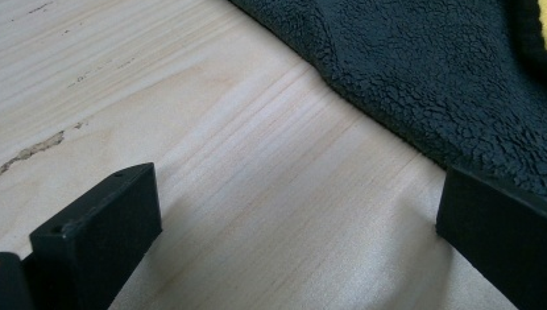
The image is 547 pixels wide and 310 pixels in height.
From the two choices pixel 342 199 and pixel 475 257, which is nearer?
pixel 475 257

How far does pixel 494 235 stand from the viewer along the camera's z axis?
0.067 meters

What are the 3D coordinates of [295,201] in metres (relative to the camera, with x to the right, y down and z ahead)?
(0.008, 0.016, 0.101)

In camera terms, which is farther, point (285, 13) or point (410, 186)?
point (285, 13)

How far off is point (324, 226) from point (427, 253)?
3.4 centimetres

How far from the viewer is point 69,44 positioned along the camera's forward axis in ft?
0.445

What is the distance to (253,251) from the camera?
0.307 ft

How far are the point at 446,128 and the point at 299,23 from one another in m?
0.076

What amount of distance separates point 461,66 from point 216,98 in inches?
4.12

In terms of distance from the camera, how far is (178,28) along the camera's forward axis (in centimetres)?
14.0

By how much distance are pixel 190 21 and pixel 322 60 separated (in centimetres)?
7.0

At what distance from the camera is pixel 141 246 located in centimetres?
7.4

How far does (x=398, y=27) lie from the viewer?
0.131 meters

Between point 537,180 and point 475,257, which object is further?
point 537,180

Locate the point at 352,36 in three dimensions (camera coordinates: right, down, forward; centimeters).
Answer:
(3.6, -5.4, 12.9)

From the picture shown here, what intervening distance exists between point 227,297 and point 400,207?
0.065 m

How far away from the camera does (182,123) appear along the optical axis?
116 millimetres

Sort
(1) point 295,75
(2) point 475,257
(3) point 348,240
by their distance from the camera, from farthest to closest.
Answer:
(1) point 295,75 → (3) point 348,240 → (2) point 475,257

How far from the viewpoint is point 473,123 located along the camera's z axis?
0.354ft

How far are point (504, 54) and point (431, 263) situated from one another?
0.318 ft

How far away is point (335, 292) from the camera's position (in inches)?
3.47

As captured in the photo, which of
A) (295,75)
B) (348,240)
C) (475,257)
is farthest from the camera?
(295,75)

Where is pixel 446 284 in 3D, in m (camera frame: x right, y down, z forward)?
(0.054, 0.040, 0.089)
